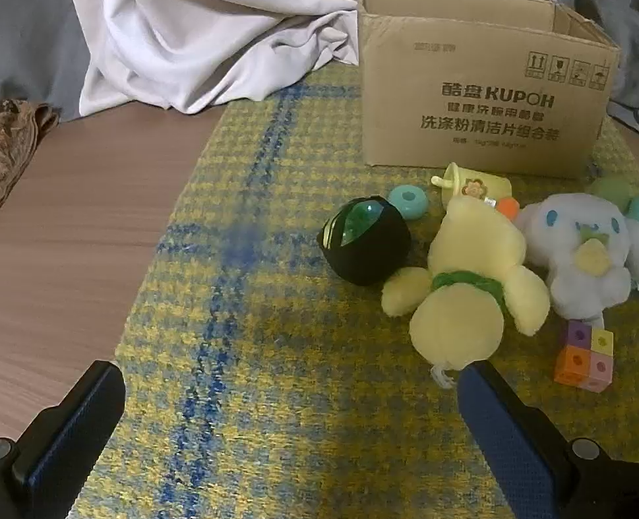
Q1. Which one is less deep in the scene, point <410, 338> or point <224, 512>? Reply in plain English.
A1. Between point <410, 338> and point <224, 512>, the one more in the foreground is point <224, 512>.

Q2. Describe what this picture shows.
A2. Two black gripper fingers reach over a yellow and blue checked cloth where plush toys and other small toys lie in front of a cardboard box.

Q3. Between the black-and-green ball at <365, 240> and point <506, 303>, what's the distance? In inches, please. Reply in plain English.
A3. The distance from the black-and-green ball at <365, 240> to point <506, 303> is 3.9 inches.

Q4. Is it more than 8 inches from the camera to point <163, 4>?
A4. yes

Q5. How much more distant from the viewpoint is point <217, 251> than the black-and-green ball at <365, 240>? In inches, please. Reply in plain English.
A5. Point <217, 251> is more remote from the camera than the black-and-green ball at <365, 240> by 2.8 inches.

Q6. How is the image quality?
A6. Slightly soft and grainy, with a small blurry smudge

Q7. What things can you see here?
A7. A cardboard box, soft toys, a dark round object with a green top, a yellow cup, a turquoise ring, colourful cubes, a pale cloth and a checked mat.

